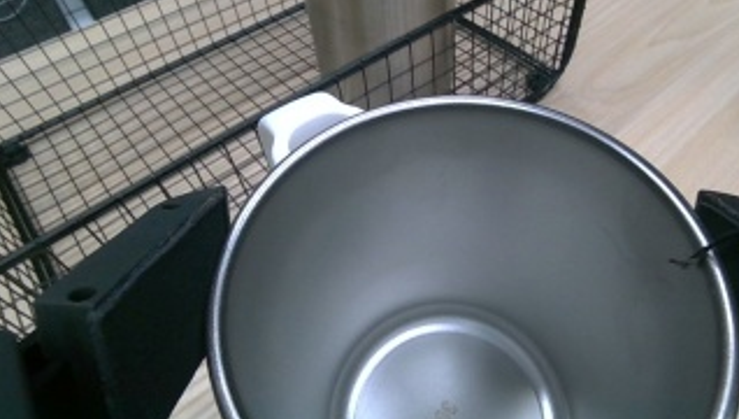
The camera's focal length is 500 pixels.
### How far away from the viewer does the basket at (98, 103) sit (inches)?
The camera is 14.4 in from the basket at (98, 103).

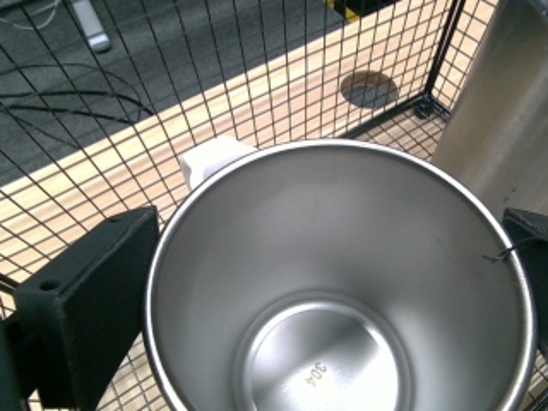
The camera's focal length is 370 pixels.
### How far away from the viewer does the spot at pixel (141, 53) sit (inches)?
The camera is 55.6 in from the spot at pixel (141, 53).

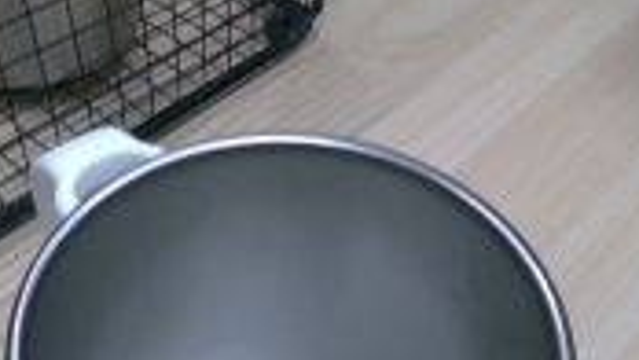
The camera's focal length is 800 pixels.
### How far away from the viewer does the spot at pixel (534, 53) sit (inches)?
The camera is 13.8 in from the spot at pixel (534, 53).

